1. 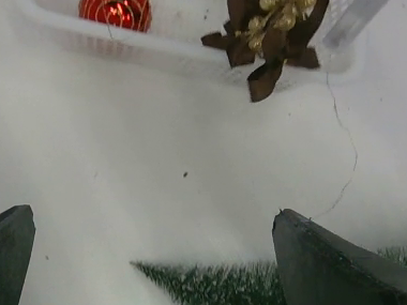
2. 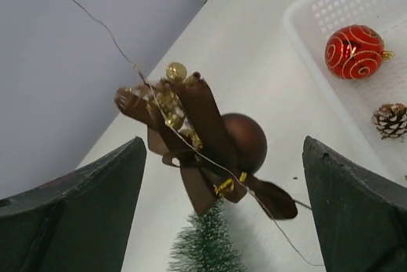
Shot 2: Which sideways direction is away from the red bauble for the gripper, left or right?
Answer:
Left.
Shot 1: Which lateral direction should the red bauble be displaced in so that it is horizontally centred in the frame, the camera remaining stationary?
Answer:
Right.
